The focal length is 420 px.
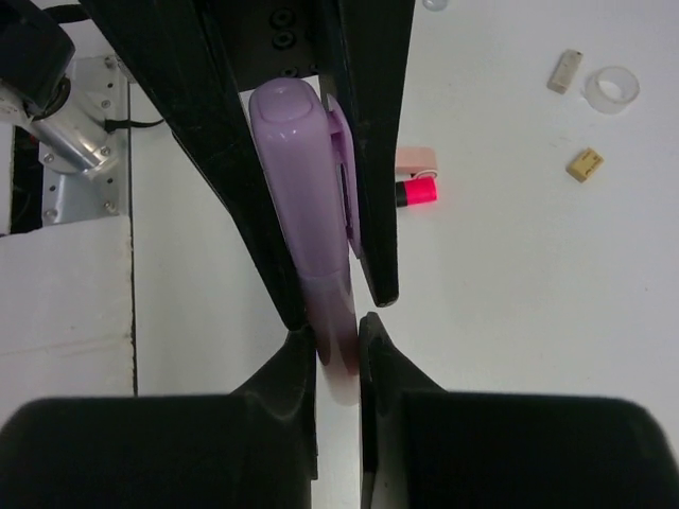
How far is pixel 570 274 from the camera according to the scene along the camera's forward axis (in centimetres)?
41.8

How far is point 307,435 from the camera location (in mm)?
81

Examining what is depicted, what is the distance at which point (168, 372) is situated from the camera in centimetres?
39.0

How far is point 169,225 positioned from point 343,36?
39.0cm

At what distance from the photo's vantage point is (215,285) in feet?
1.35

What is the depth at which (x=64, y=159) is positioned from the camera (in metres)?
0.43

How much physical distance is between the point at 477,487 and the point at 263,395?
54 mm

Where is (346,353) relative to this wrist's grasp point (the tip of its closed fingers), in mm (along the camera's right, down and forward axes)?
(2, 7, -18)

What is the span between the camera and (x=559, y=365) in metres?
0.39

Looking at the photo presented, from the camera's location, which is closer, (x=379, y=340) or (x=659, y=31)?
(x=379, y=340)

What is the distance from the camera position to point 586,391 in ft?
1.27

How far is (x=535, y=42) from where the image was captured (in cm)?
49.4

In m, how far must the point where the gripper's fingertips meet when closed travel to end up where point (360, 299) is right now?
0.26

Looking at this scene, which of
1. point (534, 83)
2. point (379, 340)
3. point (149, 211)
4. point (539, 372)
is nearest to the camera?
point (379, 340)

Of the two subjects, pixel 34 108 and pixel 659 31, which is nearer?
pixel 34 108

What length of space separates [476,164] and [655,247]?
0.657 feet

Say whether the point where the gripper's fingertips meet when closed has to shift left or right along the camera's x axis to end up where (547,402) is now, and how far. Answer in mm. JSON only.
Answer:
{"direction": "right", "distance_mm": 19}

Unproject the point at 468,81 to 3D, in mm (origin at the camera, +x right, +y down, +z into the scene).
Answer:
(143, -204, 479)

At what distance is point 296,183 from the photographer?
83 mm

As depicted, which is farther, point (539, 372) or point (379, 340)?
point (539, 372)

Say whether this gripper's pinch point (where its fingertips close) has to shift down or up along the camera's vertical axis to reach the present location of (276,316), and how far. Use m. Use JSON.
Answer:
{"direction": "down", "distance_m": 0.034}

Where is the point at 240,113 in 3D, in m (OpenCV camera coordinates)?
(-0.022, -0.030, 0.088)

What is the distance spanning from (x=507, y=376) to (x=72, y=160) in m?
0.48

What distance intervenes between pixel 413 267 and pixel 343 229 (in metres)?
0.33

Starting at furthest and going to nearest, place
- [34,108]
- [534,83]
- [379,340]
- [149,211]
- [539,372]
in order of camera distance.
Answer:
[534,83] → [149,211] → [539,372] → [34,108] → [379,340]

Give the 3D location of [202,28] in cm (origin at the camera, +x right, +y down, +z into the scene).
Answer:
(-2.7, -4.3, 7.8)

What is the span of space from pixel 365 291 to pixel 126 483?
38.4cm
